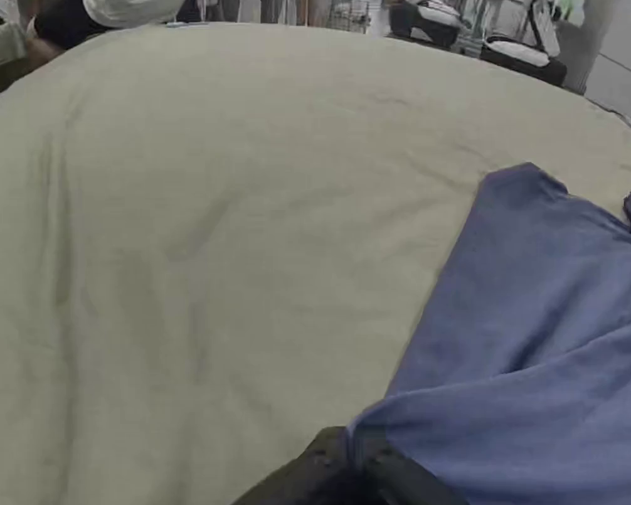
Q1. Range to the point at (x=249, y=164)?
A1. about 12.9 inches

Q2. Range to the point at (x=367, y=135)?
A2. about 15.4 inches

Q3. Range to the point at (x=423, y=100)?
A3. about 19.7 inches

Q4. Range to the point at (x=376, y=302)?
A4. about 8.9 inches

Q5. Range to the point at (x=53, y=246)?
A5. about 9.3 inches

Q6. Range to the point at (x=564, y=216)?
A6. about 11.0 inches

